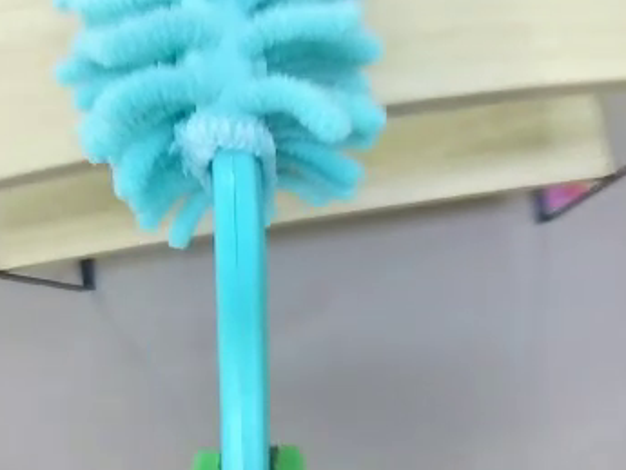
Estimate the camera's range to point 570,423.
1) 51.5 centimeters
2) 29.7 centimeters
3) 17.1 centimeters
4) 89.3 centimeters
1)
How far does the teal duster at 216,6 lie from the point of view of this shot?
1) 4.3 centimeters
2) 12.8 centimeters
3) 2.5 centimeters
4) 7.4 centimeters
2)
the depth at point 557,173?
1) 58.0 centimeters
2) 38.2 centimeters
2)
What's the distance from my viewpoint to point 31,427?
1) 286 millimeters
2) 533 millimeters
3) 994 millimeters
2)
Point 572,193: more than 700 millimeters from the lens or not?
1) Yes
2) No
2)
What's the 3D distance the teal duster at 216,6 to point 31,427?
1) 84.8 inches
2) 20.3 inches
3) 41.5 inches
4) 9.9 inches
2)
